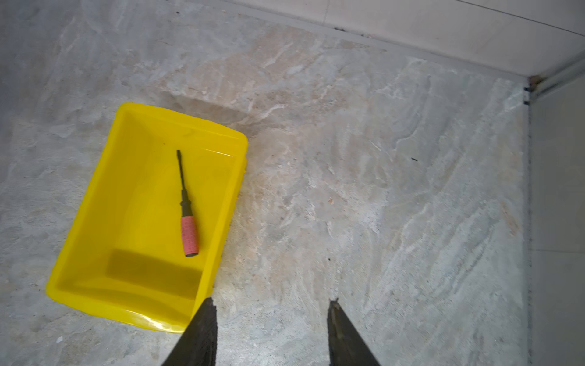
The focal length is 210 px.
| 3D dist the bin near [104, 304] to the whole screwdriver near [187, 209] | 139 millimetres |
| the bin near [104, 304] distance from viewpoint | 239 millimetres |
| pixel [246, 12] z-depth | 408 millimetres |
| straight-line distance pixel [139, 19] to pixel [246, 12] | 209 millimetres |
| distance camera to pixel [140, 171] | 332 millimetres |
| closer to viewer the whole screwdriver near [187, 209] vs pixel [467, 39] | the whole screwdriver near [187, 209] |
